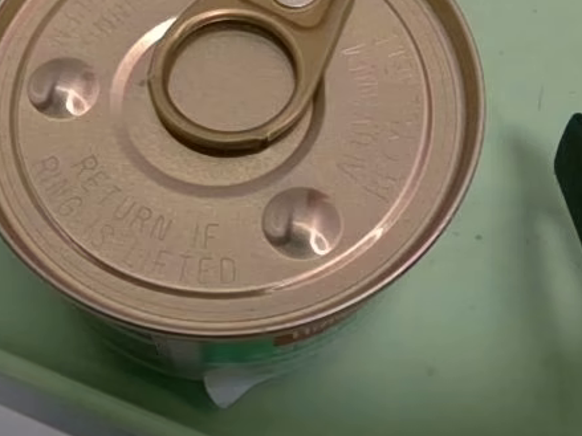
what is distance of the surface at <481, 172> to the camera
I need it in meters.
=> 0.148 m
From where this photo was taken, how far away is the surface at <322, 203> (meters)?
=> 0.103 m
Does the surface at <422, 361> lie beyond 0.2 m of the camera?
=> no
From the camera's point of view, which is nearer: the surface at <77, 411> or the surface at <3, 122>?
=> the surface at <3, 122>
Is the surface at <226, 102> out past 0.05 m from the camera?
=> yes
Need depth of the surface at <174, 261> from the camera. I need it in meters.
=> 0.098 m
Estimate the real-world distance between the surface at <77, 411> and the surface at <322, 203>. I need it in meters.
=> 0.051 m
